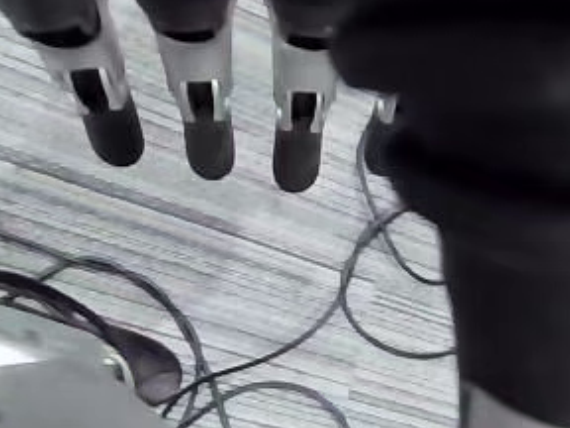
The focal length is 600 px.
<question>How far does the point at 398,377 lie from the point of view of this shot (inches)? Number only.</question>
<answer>24.6</answer>
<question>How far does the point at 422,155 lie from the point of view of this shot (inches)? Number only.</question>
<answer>2.6</answer>
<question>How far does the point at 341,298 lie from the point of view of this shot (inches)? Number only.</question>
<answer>24.5</answer>
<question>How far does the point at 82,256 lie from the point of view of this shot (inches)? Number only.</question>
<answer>21.5</answer>
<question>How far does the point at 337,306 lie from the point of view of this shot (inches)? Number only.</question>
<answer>24.4</answer>
